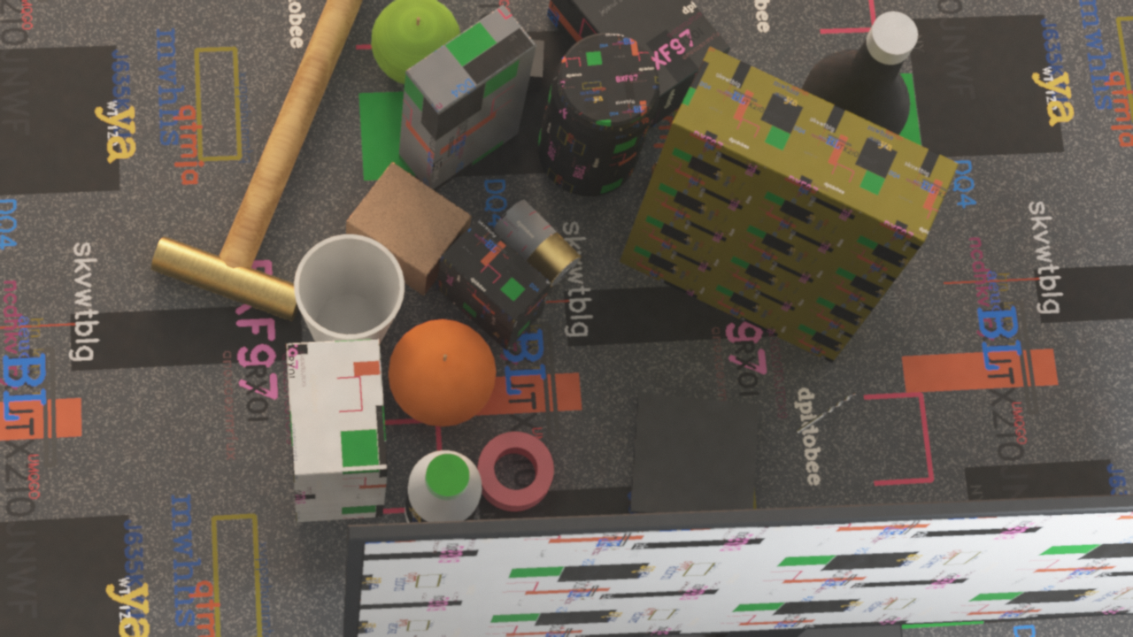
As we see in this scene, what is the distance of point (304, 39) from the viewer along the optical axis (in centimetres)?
178.9

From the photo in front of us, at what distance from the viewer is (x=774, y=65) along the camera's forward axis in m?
1.822

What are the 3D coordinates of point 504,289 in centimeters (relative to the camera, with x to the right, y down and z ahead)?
(-4.4, -2.1, 166.5)

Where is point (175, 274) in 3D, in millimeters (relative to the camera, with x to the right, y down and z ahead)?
(-287, -32, 1706)

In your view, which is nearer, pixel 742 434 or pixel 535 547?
pixel 535 547

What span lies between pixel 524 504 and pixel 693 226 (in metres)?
0.238

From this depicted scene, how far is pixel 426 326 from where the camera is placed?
1.672 metres

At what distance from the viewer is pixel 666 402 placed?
1728 mm

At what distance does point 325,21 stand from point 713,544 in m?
0.678

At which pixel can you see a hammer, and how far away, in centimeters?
(266, 185), 172.5 centimeters

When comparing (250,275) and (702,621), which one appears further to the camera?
(250,275)

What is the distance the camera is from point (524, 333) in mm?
1738

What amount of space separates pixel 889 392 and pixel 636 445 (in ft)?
0.651

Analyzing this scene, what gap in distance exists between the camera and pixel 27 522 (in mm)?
1661

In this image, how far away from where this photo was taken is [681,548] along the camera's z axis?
4.116 ft

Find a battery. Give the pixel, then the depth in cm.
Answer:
(536,241), 172.6 cm

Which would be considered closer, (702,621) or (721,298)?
(702,621)

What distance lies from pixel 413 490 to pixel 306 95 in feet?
1.092

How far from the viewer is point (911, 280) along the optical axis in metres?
1.781
